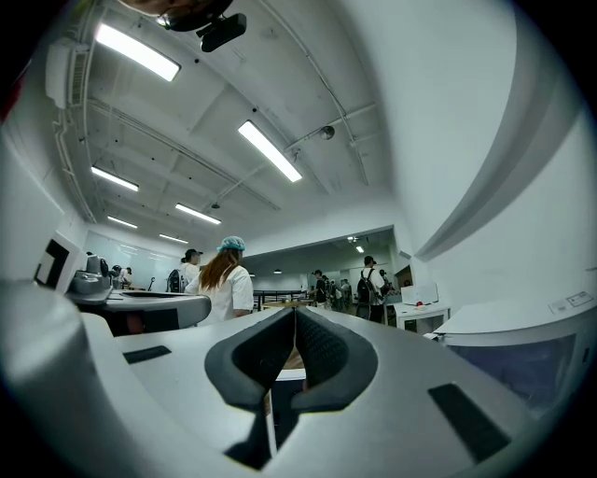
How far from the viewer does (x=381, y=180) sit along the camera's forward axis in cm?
253.7

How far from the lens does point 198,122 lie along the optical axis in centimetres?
159.0

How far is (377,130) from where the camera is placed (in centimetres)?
156.6

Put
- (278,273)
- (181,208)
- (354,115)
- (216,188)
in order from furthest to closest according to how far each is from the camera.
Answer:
(278,273) > (216,188) > (181,208) > (354,115)

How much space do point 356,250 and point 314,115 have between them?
164.06 inches

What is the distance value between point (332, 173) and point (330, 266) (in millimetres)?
3331

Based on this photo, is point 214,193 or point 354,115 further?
point 214,193

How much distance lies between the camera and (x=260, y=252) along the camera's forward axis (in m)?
3.950

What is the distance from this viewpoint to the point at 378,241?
4.504 meters

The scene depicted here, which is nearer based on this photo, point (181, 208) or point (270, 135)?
point (270, 135)

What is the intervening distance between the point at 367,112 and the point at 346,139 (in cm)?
56.0

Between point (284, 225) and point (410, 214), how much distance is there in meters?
2.819

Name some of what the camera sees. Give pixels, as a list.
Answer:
- microwave [521,327]

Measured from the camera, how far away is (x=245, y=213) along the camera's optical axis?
4.464 meters

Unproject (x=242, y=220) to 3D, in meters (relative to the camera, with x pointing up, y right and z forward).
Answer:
(0.533, -1.913, 4.838)

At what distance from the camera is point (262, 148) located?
163.7 cm

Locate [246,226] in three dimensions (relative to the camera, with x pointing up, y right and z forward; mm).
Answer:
(316, -1688, 4616)

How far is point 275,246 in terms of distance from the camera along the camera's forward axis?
370.2 cm
